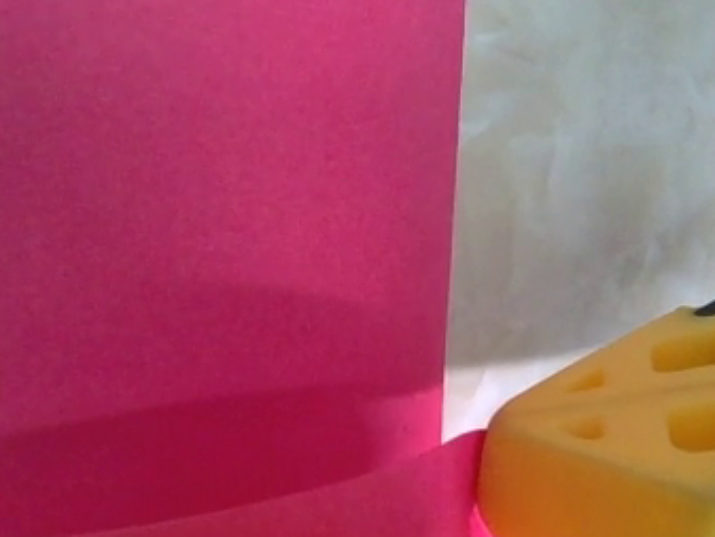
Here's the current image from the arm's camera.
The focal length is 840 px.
Looking at pixel (658, 217) and pixel (508, 122), the camera sits closer to pixel (508, 122).
Of pixel (257, 444) and pixel (552, 211), the more remote from the camera is pixel (552, 211).
Relative to the camera, pixel (593, 124) sits at a depth of 147 millimetres.
The 3D distance between pixel (658, 217) and pixel (329, 535) comes to 107 millimetres.
A string stretched from pixel (593, 124) to pixel (257, 444) would measure 82 millimetres.
